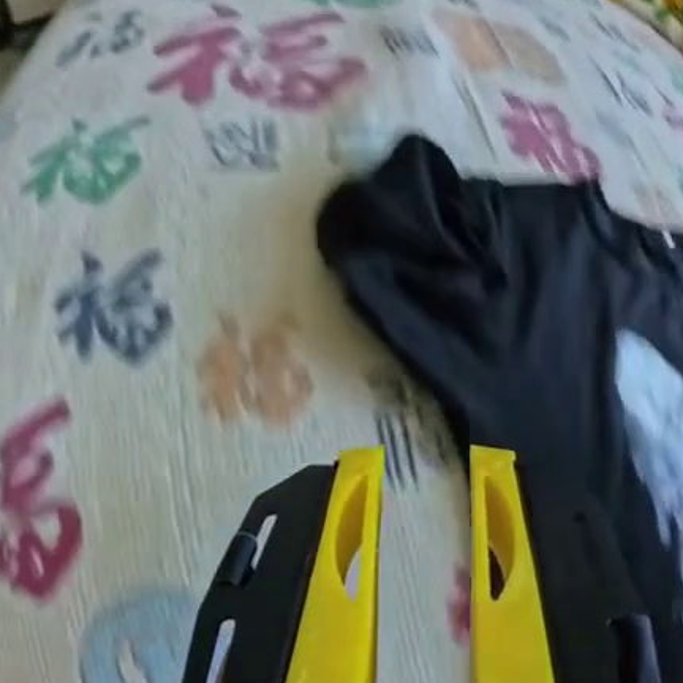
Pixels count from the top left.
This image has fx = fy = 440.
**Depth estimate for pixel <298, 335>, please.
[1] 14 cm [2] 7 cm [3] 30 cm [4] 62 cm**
[3]

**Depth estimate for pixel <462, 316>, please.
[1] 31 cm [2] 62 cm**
[1]

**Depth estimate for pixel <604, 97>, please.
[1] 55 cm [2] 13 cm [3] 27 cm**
[1]

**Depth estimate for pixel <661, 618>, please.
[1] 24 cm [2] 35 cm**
[1]

